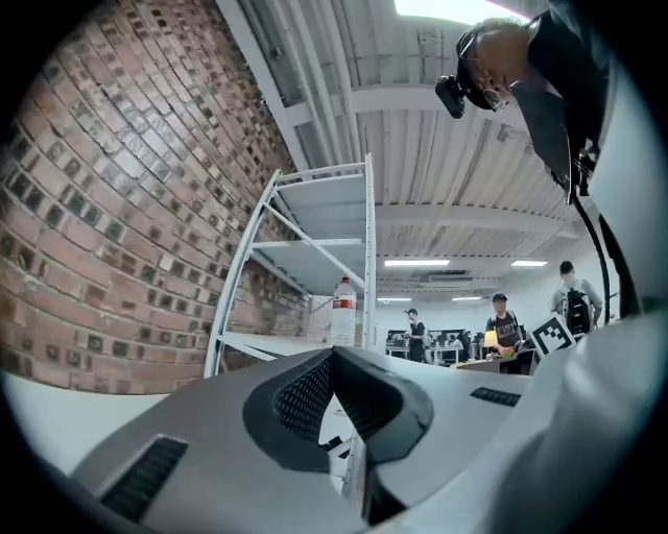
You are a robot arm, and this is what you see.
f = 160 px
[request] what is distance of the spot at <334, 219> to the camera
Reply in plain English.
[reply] Maybe 1.12 m.
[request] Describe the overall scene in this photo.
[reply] A gripper reaches toward a metal shelving unit that stands beside a brick wall in a large indoor room. A person wearing a head-mounted device leans in at the upper right, and other people stand among desks in the background. The ceiling is pale and ribbed, with bright lights.
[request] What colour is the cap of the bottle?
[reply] Red
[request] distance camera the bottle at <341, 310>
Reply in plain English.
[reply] Close to 0.66 m.
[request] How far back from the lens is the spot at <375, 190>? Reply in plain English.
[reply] Somewhere near 2.12 m.
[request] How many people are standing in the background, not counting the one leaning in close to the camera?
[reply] Three people are standing in the background.
